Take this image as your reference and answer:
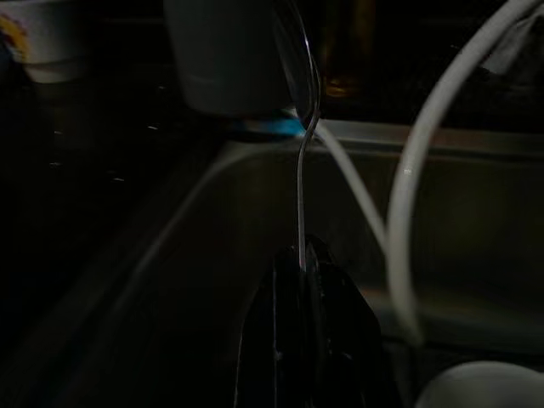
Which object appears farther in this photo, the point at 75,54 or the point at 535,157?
the point at 75,54

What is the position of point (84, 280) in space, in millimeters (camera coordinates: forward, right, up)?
(174, -94, -41)

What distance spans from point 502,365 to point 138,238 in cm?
32.1

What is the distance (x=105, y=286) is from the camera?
0.605 ft

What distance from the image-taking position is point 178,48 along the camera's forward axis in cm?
28.5

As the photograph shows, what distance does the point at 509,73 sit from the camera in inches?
11.08

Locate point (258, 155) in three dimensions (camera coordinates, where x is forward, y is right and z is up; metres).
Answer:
(0.312, -0.011, 0.039)

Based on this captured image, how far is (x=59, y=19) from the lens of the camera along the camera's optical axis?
0.36 meters

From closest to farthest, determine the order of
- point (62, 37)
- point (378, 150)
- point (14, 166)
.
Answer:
point (14, 166), point (378, 150), point (62, 37)

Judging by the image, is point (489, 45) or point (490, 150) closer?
point (489, 45)

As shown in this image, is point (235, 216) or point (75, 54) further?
point (75, 54)

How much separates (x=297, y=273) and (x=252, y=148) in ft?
0.78

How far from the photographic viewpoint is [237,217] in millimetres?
307

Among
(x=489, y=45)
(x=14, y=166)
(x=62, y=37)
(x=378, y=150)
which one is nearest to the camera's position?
(x=489, y=45)

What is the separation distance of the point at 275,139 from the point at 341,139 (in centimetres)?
5.9

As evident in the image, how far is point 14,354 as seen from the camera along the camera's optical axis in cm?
14.2

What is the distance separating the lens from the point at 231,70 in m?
0.27

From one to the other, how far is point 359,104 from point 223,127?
126 millimetres

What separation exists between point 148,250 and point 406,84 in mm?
276

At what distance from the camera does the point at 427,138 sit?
0.16 metres

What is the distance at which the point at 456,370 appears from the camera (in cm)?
30.1

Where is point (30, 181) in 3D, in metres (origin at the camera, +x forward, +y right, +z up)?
(0.227, -0.160, 0.012)

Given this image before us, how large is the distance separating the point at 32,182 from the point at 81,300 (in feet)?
0.34
